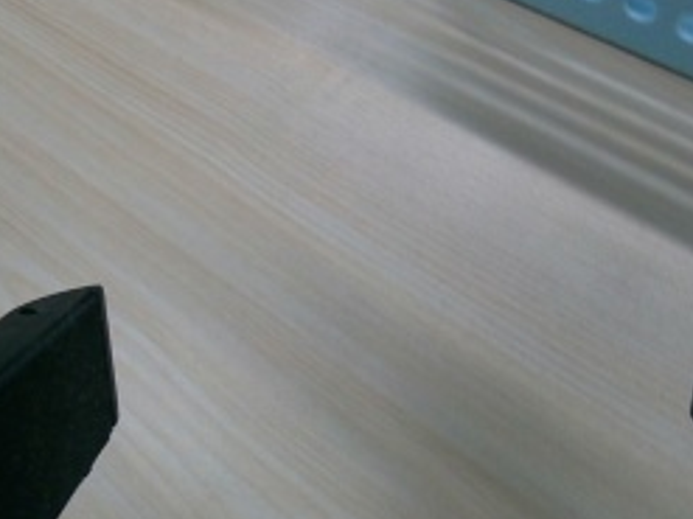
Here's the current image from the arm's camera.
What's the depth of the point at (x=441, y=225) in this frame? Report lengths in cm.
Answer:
18.3
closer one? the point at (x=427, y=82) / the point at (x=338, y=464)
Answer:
point at (x=338, y=464)
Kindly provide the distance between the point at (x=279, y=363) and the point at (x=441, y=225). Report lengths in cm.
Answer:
6.4
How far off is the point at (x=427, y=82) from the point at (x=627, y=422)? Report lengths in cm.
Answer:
11.8
